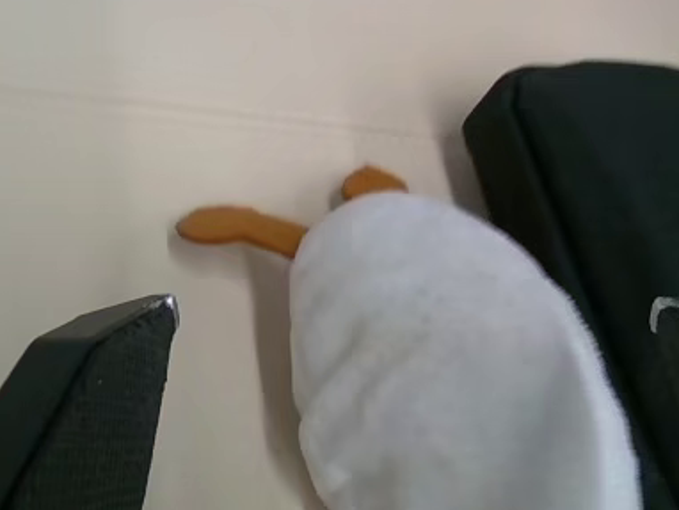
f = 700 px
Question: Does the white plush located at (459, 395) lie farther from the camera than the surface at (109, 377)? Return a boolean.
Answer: true

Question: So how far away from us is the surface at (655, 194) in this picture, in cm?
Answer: approximately 18.8 cm

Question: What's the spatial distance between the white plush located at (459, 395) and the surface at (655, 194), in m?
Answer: approximately 0.095 m

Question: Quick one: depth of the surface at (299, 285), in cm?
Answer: approximately 15.7 cm

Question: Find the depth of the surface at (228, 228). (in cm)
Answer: approximately 17.1 cm

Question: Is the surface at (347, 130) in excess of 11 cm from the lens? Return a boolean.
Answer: true

